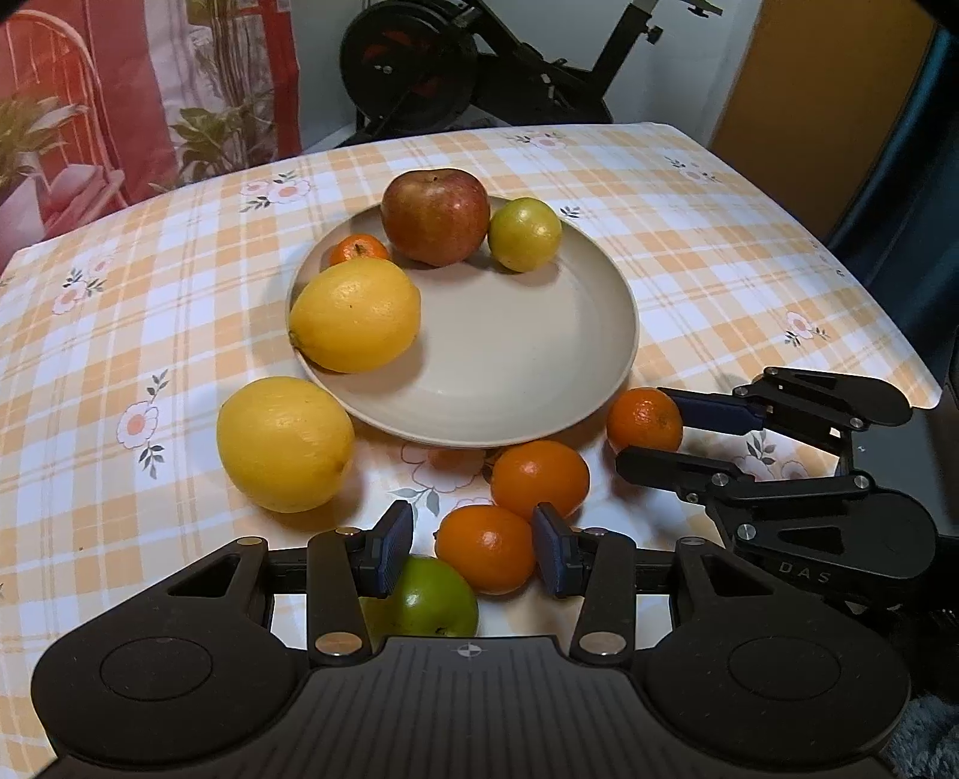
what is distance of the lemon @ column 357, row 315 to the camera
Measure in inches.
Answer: Around 7.6 inches.
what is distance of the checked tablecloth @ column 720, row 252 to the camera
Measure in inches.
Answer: Around 13.1 inches.
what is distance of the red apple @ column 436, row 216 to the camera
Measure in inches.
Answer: Around 9.3 inches.
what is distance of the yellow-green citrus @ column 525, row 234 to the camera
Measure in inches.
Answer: Around 10.0 inches.
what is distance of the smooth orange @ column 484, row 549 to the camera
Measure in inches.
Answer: Around 6.4 inches.
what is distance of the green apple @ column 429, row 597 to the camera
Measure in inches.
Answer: Around 5.4 inches.
